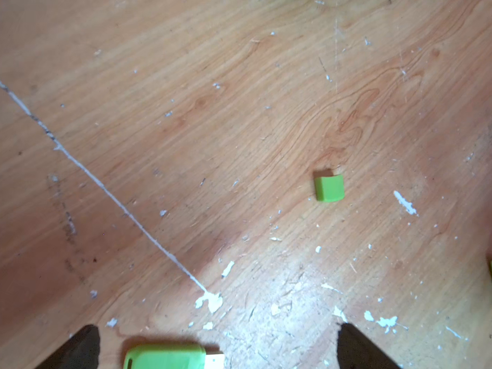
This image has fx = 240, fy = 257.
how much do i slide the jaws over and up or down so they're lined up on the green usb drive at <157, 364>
Left: 33 millimetres, down: 42 millimetres

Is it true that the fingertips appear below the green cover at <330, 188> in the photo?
Yes

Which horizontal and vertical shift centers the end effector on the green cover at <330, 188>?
Right: 77 millimetres, up: 23 millimetres

